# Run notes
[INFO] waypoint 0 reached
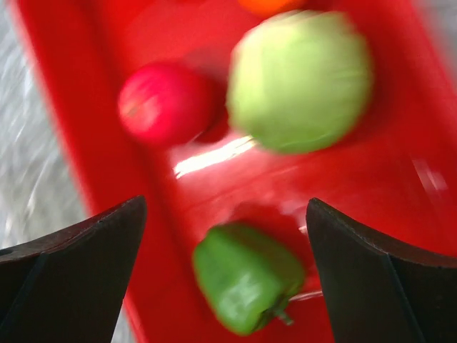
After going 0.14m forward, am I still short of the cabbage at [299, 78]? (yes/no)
no
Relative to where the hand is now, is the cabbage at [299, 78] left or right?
right
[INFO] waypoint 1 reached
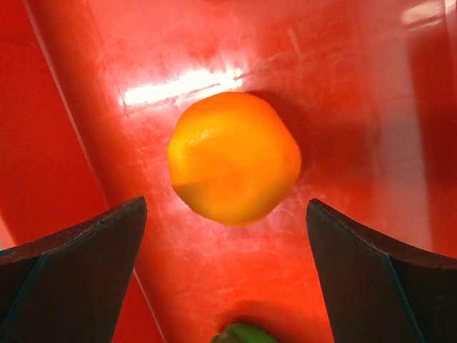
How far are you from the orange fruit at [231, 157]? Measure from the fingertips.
0.027m
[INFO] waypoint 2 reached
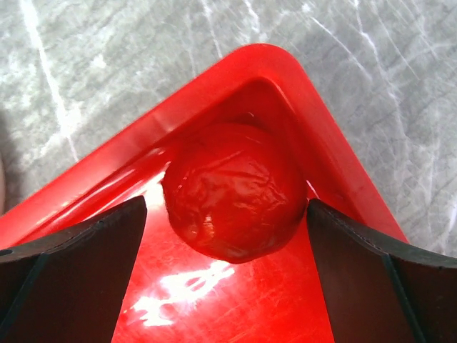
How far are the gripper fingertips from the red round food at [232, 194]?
0.031m
